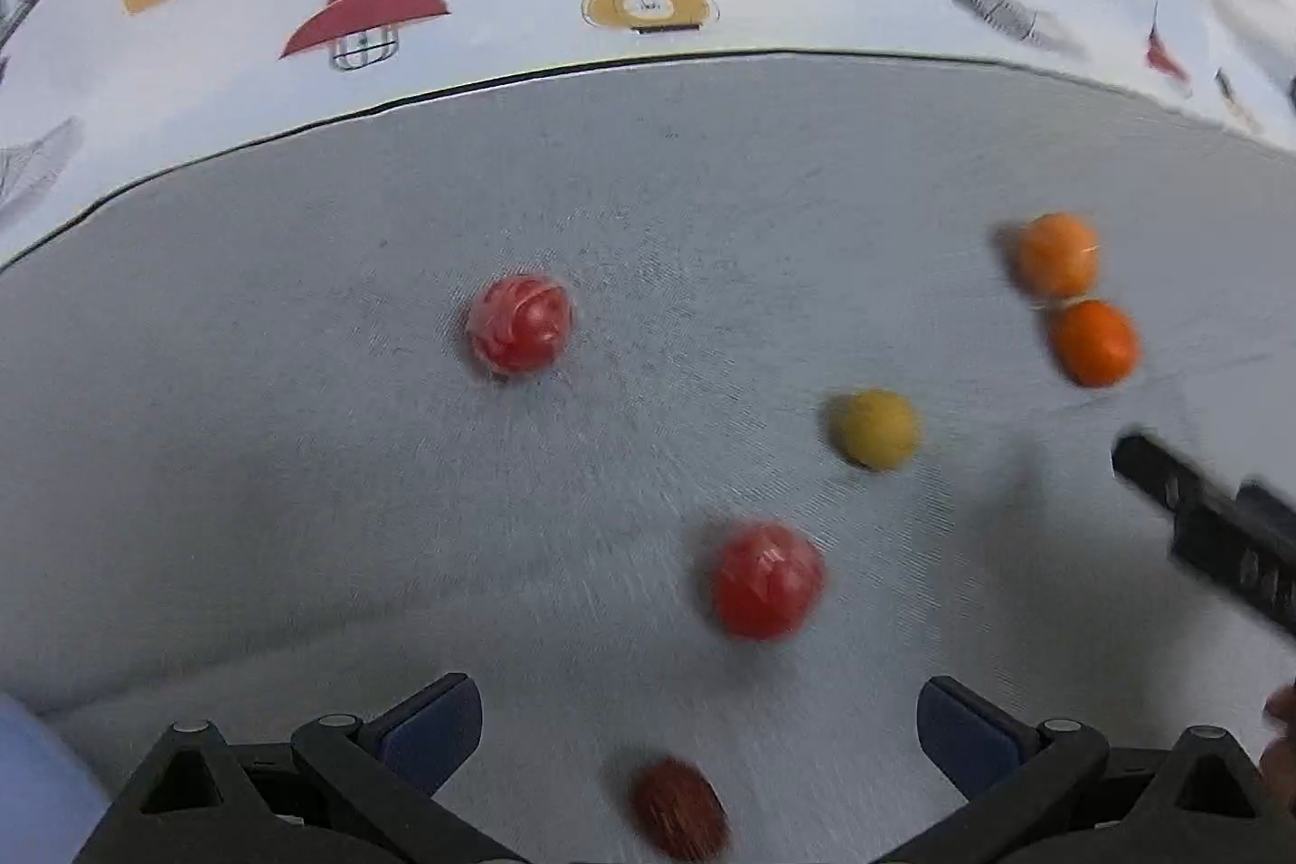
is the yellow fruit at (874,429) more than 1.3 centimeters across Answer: Yes
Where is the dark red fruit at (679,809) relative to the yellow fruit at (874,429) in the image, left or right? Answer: left
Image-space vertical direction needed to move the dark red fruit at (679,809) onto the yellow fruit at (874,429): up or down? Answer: up
